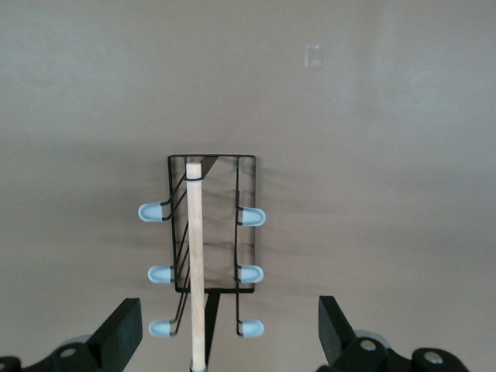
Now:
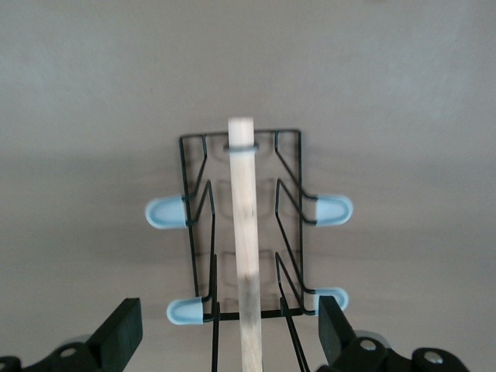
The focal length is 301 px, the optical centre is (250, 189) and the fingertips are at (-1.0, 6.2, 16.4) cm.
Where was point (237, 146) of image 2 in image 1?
[191, 178]
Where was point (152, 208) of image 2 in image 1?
[142, 208]
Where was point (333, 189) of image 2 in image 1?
[280, 200]
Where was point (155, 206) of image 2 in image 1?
[144, 207]
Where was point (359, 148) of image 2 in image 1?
[299, 171]
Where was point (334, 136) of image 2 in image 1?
[281, 162]
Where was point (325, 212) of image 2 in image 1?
[247, 218]
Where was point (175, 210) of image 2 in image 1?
[156, 210]
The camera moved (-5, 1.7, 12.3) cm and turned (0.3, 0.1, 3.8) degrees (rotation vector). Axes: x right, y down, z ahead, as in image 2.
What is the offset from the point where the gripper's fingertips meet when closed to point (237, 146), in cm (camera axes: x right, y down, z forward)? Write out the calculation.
Same point in image 1: (191, 178)
Lens distortion: small
Corrected for the turn = (191, 178) rotated by (-0.3, -0.1, -3.8) degrees = (190, 184)
Disparity in x = 190 − 237 = -47 px
Pixels from centre = 190 − 250 = -60 px
Depth = (focal length × move right − pixels from centre × move ahead) ÷ disparity = (301 × (-5) − (-60) × 12.3) ÷ (-47) = (-1505 − (-738)) ÷ (-47) = -767 ÷ (-47) = 16.3 cm
Right of the camera = (x − centre x) × depth ÷ focal length = (237 − 250) × 16.3 ÷ 301 = -0.7 cm
Down from the camera = (y − centre y) × depth ÷ focal length = (146 − 189) × 16.3 ÷ 301 = -2.3 cm
From the fingertips = (right, down, depth) − fingertips = (-0.7, -2.3, 16.3) − (-1.0, 6.2, 16.4) = (0.3, -8.5, -0.1) cm
Between the fingers? no
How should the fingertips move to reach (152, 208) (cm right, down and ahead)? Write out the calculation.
Same point in image 1: (142, 208)
Lens distortion: small
Corrected for the turn = (142, 208) rotated by (-0.3, -0.1, -3.8) degrees = (143, 217)
Disparity in x = 143 − 152 = -9 px, too small to triangulate
Depth by eye ≈ 19.1 cm
Right of the camera = (x − centre x) × depth ÷ focal length = (152 − 250) × 19.1 ÷ 301 = -6.2 cm
Down from the camera = (y − centre y) × depth ÷ focal length = (208 − 189) × 19.1 ÷ 301 = 1.2 cm
From the fingertips = (right, down, depth) − fingertips = (-6.2, 1.2, 19.1) − (-1.0, 6.2, 16.4) = (-5.2, -5.0, 2.7) cm
Between the fingers? no
